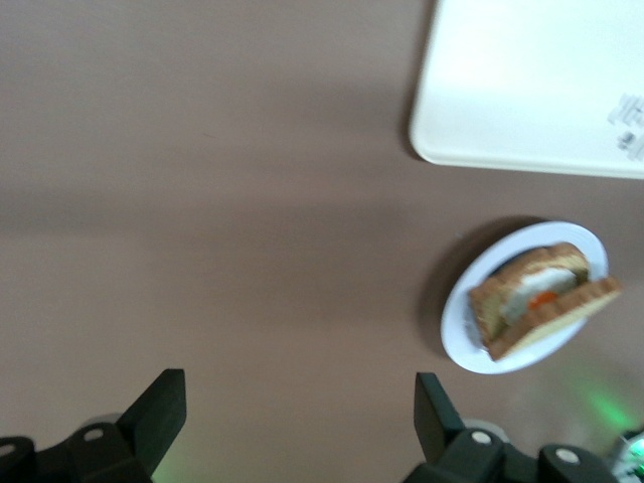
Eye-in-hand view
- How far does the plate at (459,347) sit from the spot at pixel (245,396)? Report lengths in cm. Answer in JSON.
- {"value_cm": 26.9}
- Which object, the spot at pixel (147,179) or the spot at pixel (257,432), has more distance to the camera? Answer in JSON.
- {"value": "spot at pixel (257,432)"}
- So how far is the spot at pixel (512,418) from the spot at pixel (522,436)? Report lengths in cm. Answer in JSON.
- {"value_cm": 6.8}
